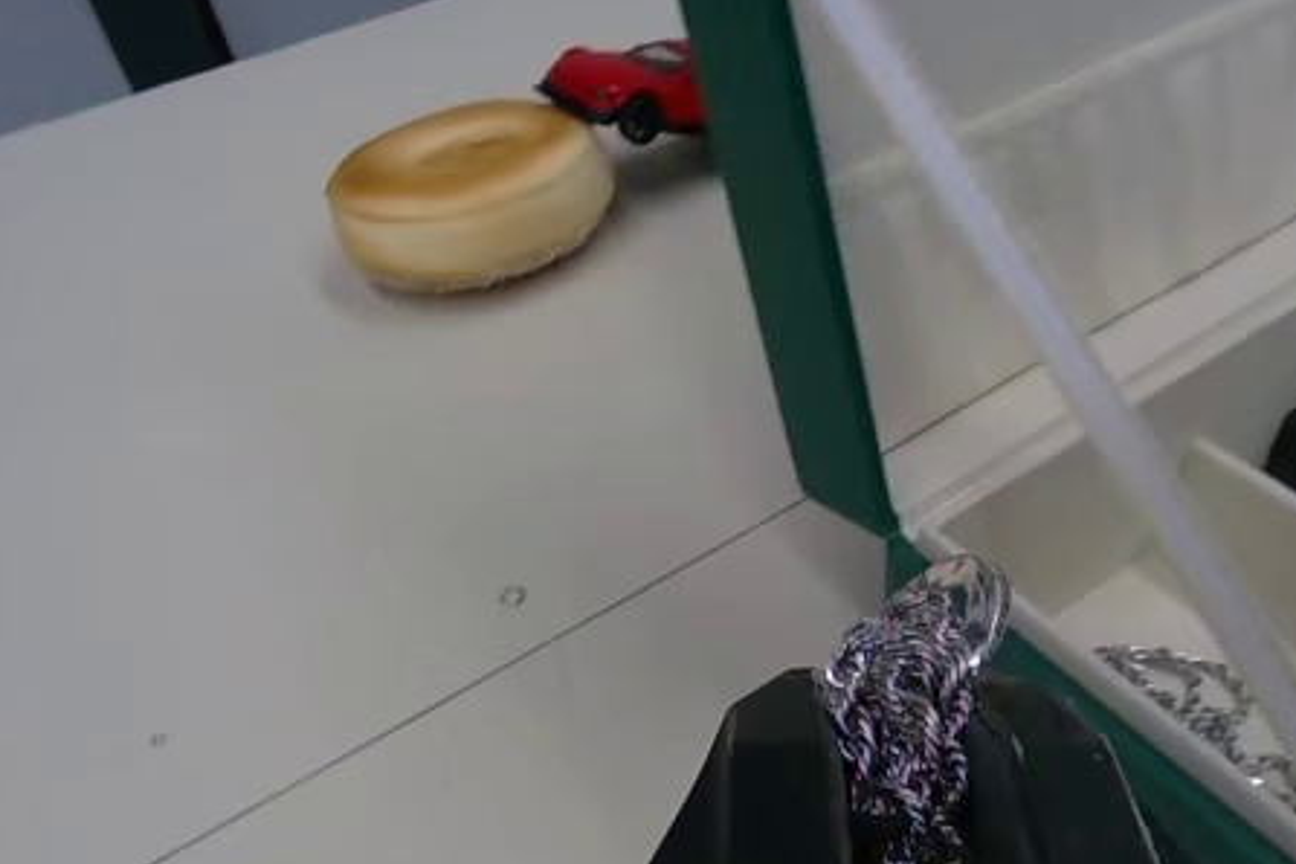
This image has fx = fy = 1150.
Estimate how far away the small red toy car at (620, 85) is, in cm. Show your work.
True size ≈ 3.3 cm
Opposite edges: (618, 53), (624, 137)
Size in the image = √((624 − 618)² + (137 − 53)²) = 84 px
Depth = focal length × true size / size in the image = 1150 × 3.3 / 84 = 45.2 cm
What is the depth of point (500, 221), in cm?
38.0
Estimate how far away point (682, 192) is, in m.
0.432
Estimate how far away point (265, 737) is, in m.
0.272
